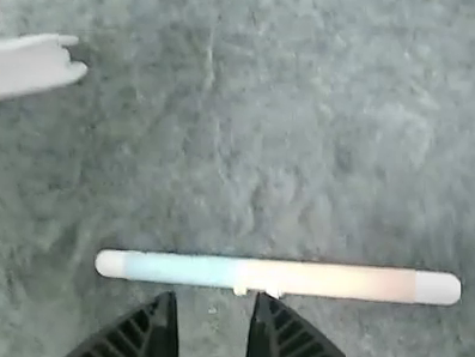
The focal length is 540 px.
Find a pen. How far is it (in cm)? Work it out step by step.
Location: (278, 277)
Edges: (94, 266), (461, 291)
Apparent size = sqrt((461 - 94)**2 + (291 - 266)**2) = 368 px
Actual size ~ 14.8 cm
Depth = focal length * actual size / apparent size = 540 * 14.8 / 368 = 21.7 cm
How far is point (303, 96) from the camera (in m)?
0.23
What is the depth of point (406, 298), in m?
0.20
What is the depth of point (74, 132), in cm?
26.3
